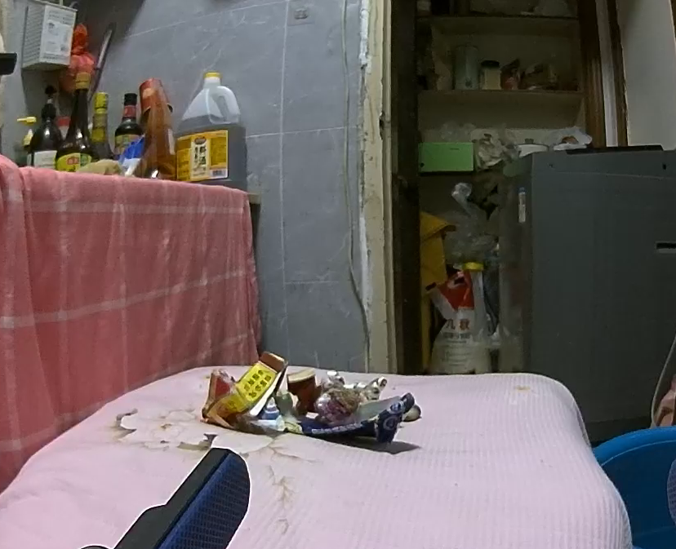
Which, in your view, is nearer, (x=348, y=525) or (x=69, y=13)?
(x=348, y=525)

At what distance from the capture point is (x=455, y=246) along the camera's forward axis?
1919 mm

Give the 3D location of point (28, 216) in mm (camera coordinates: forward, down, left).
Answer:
(406, -57, 295)

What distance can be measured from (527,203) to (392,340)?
0.560m

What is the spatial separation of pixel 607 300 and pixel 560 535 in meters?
1.143

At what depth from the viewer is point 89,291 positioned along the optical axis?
19.73 inches

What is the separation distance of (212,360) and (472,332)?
1258mm

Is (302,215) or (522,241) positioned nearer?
(302,215)

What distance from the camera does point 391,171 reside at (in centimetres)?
100.2

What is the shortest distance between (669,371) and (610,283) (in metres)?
0.317

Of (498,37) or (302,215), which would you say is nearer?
(302,215)

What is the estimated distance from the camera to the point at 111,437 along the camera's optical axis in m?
0.390

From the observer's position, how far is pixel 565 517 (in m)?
0.238

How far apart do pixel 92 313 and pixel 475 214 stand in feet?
5.234

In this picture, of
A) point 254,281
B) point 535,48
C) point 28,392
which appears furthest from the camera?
point 535,48

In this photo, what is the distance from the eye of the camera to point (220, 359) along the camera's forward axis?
791mm

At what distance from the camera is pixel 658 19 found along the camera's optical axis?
128.6cm

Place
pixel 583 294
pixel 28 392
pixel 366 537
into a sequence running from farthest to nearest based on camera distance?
pixel 583 294, pixel 28 392, pixel 366 537

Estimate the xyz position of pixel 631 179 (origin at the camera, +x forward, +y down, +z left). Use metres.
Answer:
(1.164, -0.272, -0.771)

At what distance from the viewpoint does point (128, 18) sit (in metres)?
1.039

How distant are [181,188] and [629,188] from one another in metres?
1.108

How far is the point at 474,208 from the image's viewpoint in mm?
1862

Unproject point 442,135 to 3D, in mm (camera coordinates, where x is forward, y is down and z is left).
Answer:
(2116, -614, -438)
